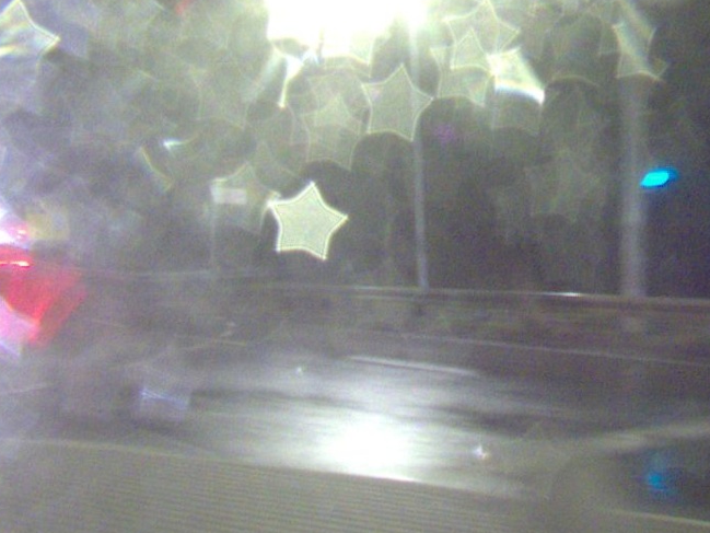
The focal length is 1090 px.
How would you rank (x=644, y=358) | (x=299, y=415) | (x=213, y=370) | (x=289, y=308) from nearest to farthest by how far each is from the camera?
(x=299, y=415) → (x=213, y=370) → (x=644, y=358) → (x=289, y=308)

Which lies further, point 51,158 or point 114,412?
point 51,158

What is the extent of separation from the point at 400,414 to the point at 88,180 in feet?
144

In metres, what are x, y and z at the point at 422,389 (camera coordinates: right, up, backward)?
(0.72, -1.25, -11.41)

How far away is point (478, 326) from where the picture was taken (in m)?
19.1

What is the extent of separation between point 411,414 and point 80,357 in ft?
25.6

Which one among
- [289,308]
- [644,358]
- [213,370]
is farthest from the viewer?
[289,308]

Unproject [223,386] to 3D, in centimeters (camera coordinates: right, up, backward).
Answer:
(-142, -128, -1197)

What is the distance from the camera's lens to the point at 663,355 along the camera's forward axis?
590 inches

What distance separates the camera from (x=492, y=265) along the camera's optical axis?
89.5 feet

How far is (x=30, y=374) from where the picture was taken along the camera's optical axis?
13.8 m

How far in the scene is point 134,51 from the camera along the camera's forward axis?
37742 millimetres

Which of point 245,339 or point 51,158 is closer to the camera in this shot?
point 245,339

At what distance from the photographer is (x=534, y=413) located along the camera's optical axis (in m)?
9.84

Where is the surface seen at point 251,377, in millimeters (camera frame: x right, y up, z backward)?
(-1215, -1269, -12954)

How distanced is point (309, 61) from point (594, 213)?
20303mm

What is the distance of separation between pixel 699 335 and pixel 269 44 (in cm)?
2656

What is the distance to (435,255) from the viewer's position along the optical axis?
28.2 metres

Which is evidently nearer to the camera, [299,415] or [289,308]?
[299,415]

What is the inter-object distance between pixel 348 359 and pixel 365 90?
17021 mm

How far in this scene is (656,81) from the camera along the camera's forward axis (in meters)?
16.5

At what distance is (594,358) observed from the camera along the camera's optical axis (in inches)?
650

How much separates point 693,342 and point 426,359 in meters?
3.70
